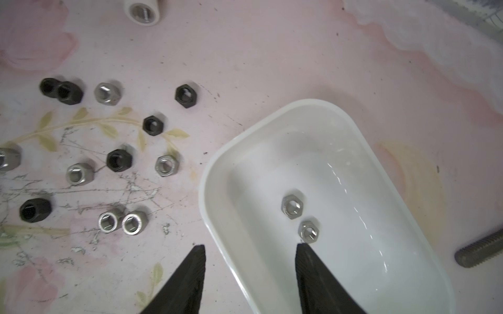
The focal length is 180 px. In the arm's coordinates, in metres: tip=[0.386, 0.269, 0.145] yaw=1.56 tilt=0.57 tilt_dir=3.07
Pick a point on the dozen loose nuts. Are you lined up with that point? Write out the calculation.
Dozen loose nuts: at (166, 165)
Going straight down, the gripper lands at: (245, 209)
Gap right in the image ≈ -0.104 m
Gap up in the image ≈ 0.051 m
Image right, in the arm's axes = (cos(yaw), sin(yaw)) = (cos(1.56), sin(1.56)) = (0.011, 1.000)
Image up, in the arm's axes = (-sin(yaw), cos(yaw)) = (-1.000, 0.011)
Move = gap right * image right + gap up * image up = -0.104 * (0.011, 1.000) + 0.051 * (-1.000, 0.011) = (-0.052, -0.103) m
Goal = tip + move = (0.386, 0.269) + (-0.052, -0.103) = (0.334, 0.166) m
Length of the move = sqrt((-0.052)^2 + (-0.103)^2) = 0.115 m
Lined up (within 0.02 m)? 0.115 >= 0.02, so no
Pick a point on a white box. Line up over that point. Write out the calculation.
White box: at (367, 204)
Going straight down, the gripper lands at: (245, 209)
Gap right in the image ≈ 0.141 m
Gap up in the image ≈ 0.011 m
Image right, in the arm's axes = (cos(yaw), sin(yaw)) = (cos(1.56), sin(1.56)) = (0.011, 1.000)
Image up, in the arm's axes = (-sin(yaw), cos(yaw)) = (-1.000, 0.011)
Move = gap right * image right + gap up * image up = 0.141 * (0.011, 1.000) + 0.011 * (-1.000, 0.011) = (-0.009, 0.141) m
Goal = tip + move = (0.386, 0.269) + (-0.009, 0.141) = (0.377, 0.410) m
Length of the move = sqrt((-0.009)^2 + 0.141^2) = 0.141 m
Lined up before moving (within 0.02 m)? 0.141 >= 0.02, so no
